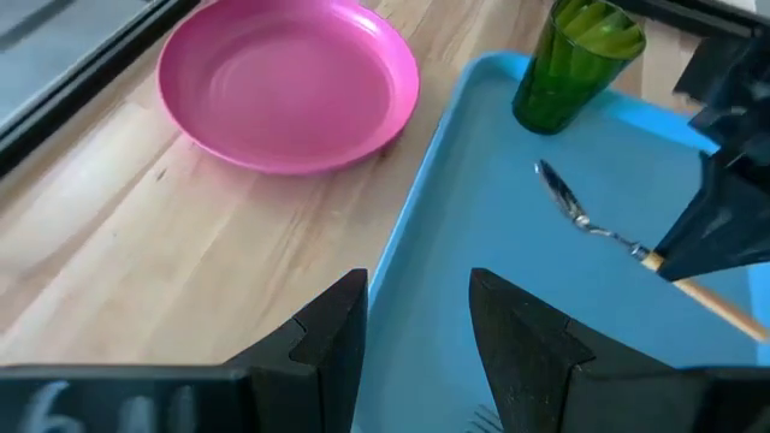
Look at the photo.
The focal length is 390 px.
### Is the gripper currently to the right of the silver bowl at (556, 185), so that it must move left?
no

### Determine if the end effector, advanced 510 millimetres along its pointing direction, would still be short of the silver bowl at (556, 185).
no

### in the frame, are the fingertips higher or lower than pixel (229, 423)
higher

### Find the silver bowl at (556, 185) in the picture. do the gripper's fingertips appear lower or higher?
lower

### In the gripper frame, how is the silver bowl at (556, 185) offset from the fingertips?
162 millimetres to the right, 48 millimetres down, 291 millimetres forward

